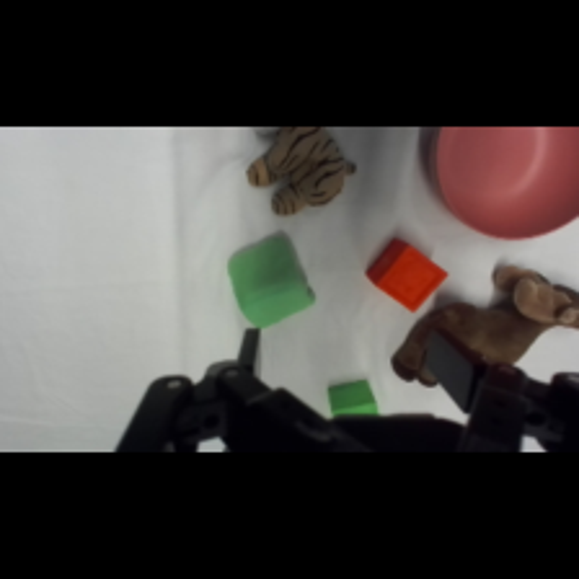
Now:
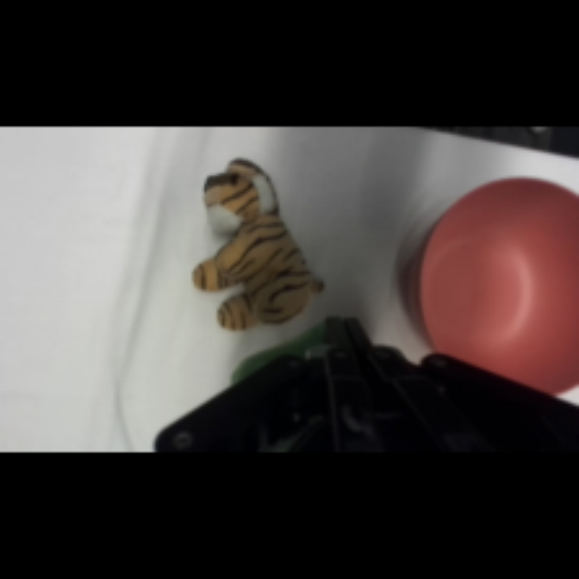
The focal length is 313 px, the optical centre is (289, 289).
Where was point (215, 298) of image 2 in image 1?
[268, 191]
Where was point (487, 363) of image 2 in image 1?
[496, 215]
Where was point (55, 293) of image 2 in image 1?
[148, 205]
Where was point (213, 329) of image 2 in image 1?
[269, 217]
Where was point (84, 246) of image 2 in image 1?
[158, 164]
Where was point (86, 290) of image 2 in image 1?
[169, 199]
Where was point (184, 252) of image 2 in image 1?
[236, 155]
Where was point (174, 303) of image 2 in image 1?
[236, 200]
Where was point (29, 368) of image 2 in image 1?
[146, 262]
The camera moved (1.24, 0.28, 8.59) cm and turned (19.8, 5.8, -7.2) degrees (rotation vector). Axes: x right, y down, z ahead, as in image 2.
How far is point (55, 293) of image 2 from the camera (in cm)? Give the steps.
In image 1: (148, 205)
Lens distortion: small
With the camera's turn undone = (148, 205) rotated by (-19.8, -5.8, 7.2) degrees = (120, 295)
Parallax in x = 120 − 55 = 65 px
Pixels from centre = 120 − 289 = -169 px
Depth = (focal length × move right − pixels from centre × move ahead) / parallax = (313 × 1.24 − (-169) × 8.59) / 65 = (388.12 − (-1451.71)) / 65 = 1839.83 / 65 = 28.3 cm
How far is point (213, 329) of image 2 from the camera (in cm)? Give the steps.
In image 1: (269, 217)
Lens distortion: small
With the camera's turn undone = (269, 217) rotated by (-19.8, -5.8, 7.2) degrees = (240, 322)
Parallax in x = 240 − 213 = 27 px
Pixels from centre = 240 − 289 = -49 px
Depth = (focal length × move right − pixels from centre × move ahead) / parallax = (313 × 1.24 − (-49) × 8.59) / 27 = (388.12 − (-420.91)) / 27 = 809.03 / 27 = 30.0 cm
